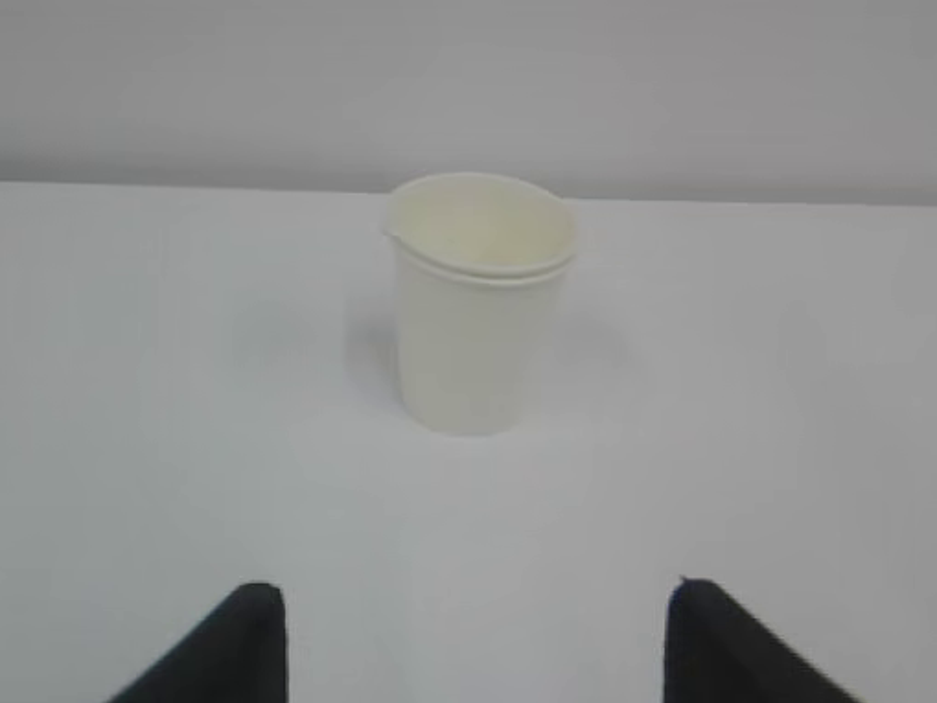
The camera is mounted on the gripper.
The paper cup is roughly 6.1 centimetres across.
The actual length of the paper cup is close to 10.3 centimetres.
From the viewpoint of this photo, the paper cup is 31.7 centimetres away.
